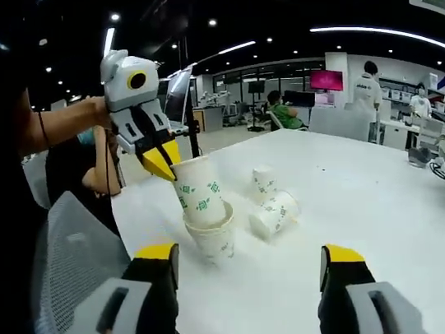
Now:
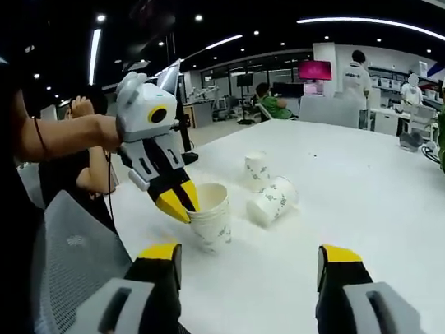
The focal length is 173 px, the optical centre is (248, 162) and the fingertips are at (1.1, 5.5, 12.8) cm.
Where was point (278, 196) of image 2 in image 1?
[277, 207]
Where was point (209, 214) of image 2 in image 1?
[212, 230]
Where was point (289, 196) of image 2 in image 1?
[290, 209]
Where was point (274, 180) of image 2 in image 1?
[278, 194]
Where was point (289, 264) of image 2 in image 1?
[288, 278]
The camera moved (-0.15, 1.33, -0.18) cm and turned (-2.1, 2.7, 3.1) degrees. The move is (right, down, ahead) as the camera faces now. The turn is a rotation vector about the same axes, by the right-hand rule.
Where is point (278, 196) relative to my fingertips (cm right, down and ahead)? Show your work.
Match in image 1: (277, 207)
Lens distortion: small
Corrected for the turn = (277, 207) rotated by (2.1, -2.7, -3.1) degrees = (271, 199)
Disparity in x = 271 - 278 = -7 px, too small to triangulate
Estimated depth ~ 31.0 cm
Right of the camera ~ 5.5 cm
Down from the camera ~ 6.2 cm
Offset = (right, down, depth) - fingertips = (5.5, 6.2, 31.0) - (1.1, 5.5, 12.8) = (4.4, 0.7, 18.2) cm
Between the fingers? no
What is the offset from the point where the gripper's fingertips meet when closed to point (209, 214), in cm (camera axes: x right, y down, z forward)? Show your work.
Match in image 1: (212, 230)
Lens distortion: too large to triangulate
Estimated depth ~ 20.5 cm
Right of the camera ~ -4.8 cm
Down from the camera ~ 6.4 cm
Offset = (right, down, depth) - fingertips = (-4.8, 6.4, 20.5) - (1.1, 5.5, 12.8) = (-5.9, 0.9, 7.7) cm
Between the fingers? no
